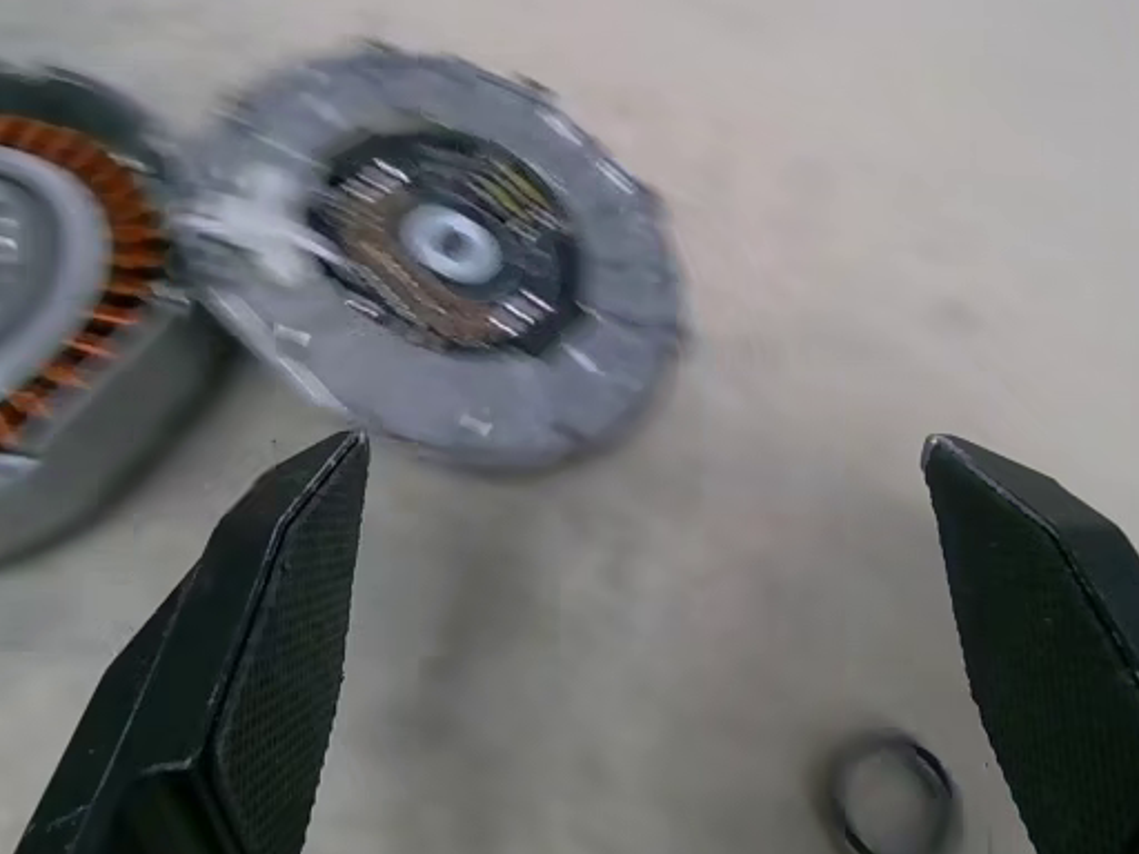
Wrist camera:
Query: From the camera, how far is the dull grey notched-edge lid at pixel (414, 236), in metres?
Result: 0.161 m.
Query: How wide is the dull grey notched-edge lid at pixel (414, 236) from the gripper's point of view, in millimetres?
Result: 96 mm.
